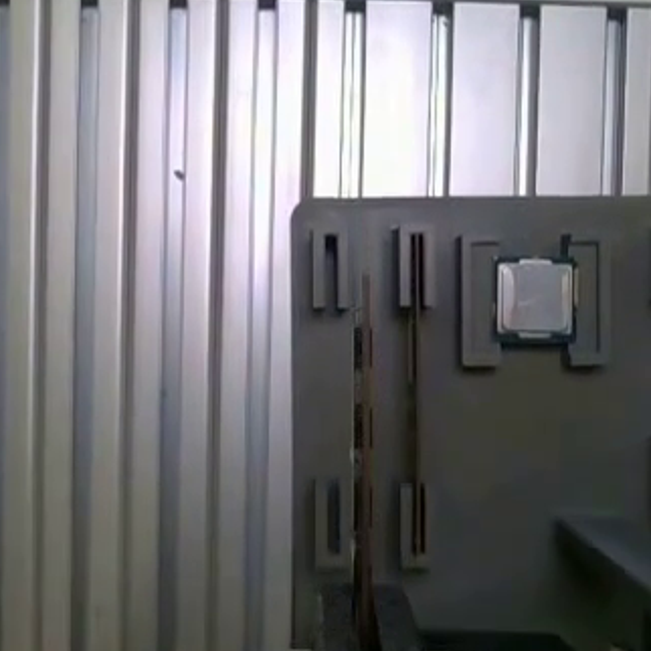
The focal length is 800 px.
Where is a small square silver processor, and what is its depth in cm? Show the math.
Position in the image: (536, 288)
Edge pixels: (535, 259), (535, 340)
Span in pixels = 340 − 259 = 81 px
Physical span ≈ 3.4 cm
Depth = focal length × physical span ÷ span in pixels = 800 × 3.4 ÷ 81 = 33.6 cm
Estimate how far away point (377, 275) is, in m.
0.350
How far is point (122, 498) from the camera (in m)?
0.359
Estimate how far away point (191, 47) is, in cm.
35.4
